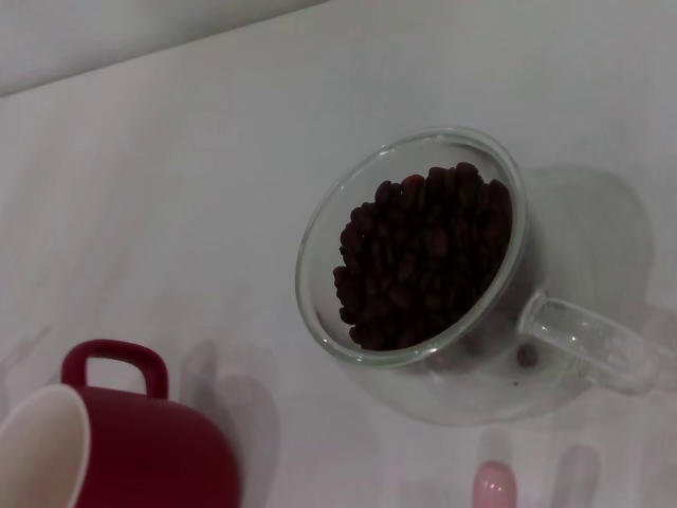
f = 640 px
Is the spot at pixel (372, 361) nearer the camera than the spot at pixel (374, 184) is? Yes or no? Answer: Yes
Let me check the distance from the coffee beans seen at (428, 254) to the red cup seen at (127, 450). Answer: They're about 142 mm apart.
please estimate depth for the red cup seen at (127, 450) Answer: It's roughly 256 mm from the lens.
For this photo, is the coffee beans seen at (428, 254) or the spot at pixel (36, 338) closer to the camera? Answer: Looks like the coffee beans seen at (428, 254).
Depth of the spot at pixel (106, 439) from the viewer? Answer: 251 mm.
between the spot at pixel (531, 90) and the spot at pixel (163, 141) which is further from camera Answer: The spot at pixel (163, 141) is further away.
Checking: how far is the spot at pixel (300, 207) from my camera right now? Answer: I'd say 374 mm.
